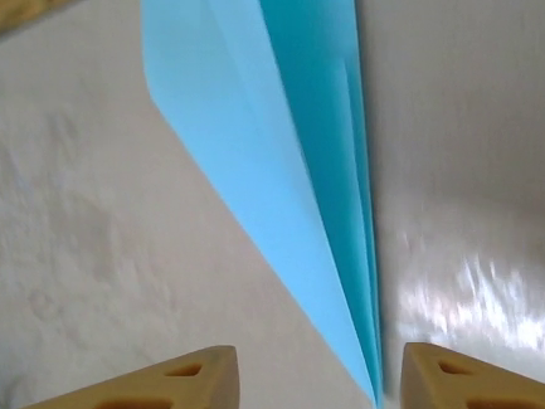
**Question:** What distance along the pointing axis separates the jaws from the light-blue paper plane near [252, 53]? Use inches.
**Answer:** 3.4 inches more.

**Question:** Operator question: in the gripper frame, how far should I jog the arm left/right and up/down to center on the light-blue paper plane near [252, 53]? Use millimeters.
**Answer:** Shift 22 millimeters to the left and 41 millimeters up.

